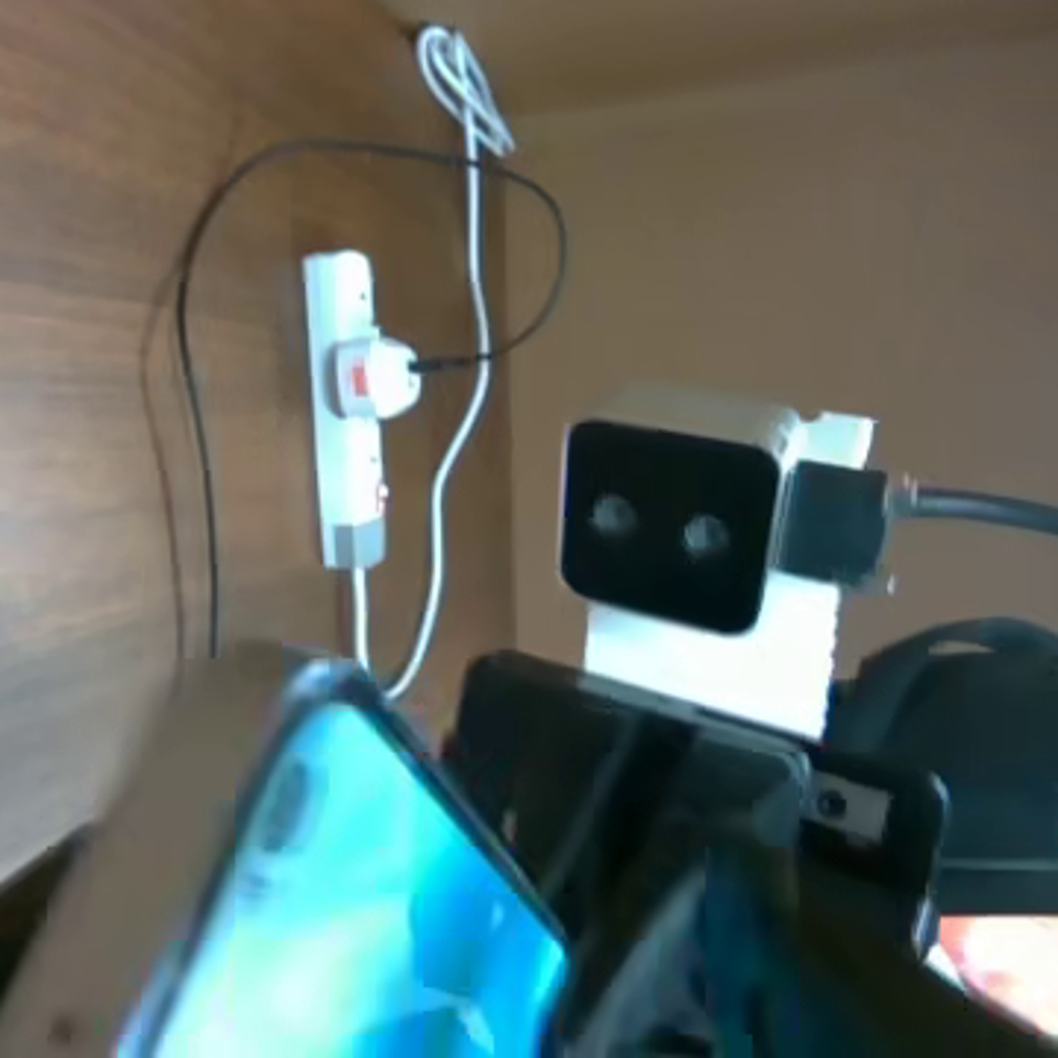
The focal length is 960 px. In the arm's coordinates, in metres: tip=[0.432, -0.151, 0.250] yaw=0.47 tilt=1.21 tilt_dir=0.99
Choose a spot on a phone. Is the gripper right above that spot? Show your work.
Phone: pixel (362, 880)
Spot straight below the gripper: (416, 869)
Error right in the picture ~ -0.019 m
Error up in the picture ~ 0.005 m
Picture right, in the arm's axes = (cos(yaw), sin(yaw)) = (cos(0.47), sin(0.47)) = (0.892, 0.453)
Picture up, in the arm's axes = (-sin(yaw), cos(yaw)) = (-0.453, 0.892)
Move = error right * picture right + error up * picture up = -0.019 * (0.892, 0.453) + 0.005 * (-0.453, 0.892) = (-0.019, -0.004) m
Goal = tip + move = (0.432, -0.151) + (-0.019, -0.004) = (0.413, -0.155) m
Length of the move = sqrt((-0.019)**2 + (-0.004)**2) = 0.019 m
Lined up (within 0.02 m)? 0.019 < 0.02, so yes
